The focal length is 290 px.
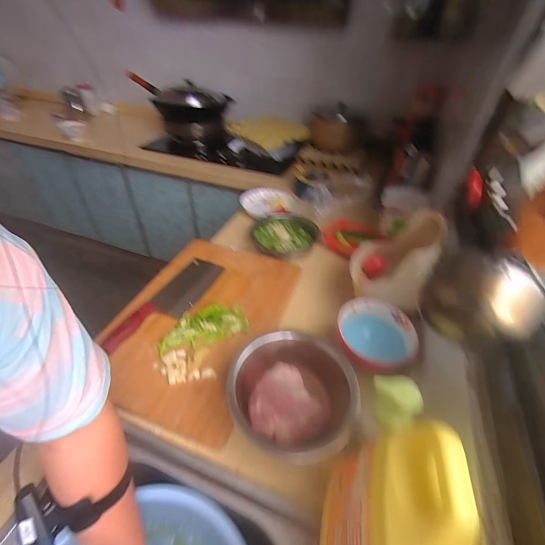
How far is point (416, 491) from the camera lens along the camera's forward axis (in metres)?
0.23

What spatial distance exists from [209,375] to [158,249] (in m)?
1.49

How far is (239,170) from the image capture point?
131.9 cm

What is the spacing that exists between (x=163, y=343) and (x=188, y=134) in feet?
4.11

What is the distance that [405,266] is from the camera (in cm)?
50.8

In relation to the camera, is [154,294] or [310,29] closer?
[154,294]

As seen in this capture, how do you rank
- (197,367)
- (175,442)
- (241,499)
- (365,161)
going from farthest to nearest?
(365,161) → (197,367) → (175,442) → (241,499)

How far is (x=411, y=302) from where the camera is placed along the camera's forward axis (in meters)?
0.53

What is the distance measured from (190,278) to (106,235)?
4.827 ft

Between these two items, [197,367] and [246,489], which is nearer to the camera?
[246,489]

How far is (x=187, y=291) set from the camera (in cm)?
69.9

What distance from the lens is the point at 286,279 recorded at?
693 millimetres

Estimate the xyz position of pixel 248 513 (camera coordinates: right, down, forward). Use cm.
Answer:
(-3.2, 32.6, 38.9)

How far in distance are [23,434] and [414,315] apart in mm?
576

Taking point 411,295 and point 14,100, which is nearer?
point 411,295

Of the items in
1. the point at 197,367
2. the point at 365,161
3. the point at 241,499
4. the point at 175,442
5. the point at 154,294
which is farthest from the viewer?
the point at 365,161

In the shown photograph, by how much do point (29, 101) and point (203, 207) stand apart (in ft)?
3.55

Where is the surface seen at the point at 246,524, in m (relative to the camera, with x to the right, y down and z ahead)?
(-0.036, 0.341, 0.389)

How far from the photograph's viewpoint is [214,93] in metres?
1.52

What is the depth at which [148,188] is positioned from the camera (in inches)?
59.30

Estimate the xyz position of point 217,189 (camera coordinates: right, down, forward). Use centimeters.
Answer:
(-25.6, -38.9, 134.6)

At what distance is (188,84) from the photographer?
4.650 feet

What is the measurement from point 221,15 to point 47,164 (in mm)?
1226
